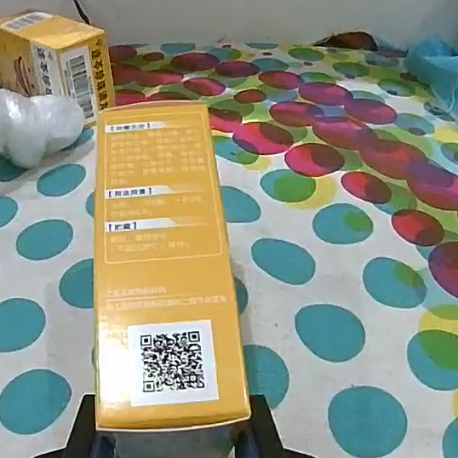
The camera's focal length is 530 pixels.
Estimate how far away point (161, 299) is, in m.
0.107
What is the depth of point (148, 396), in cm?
9.8
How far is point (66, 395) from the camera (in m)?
0.158
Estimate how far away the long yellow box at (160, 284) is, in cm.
11.2
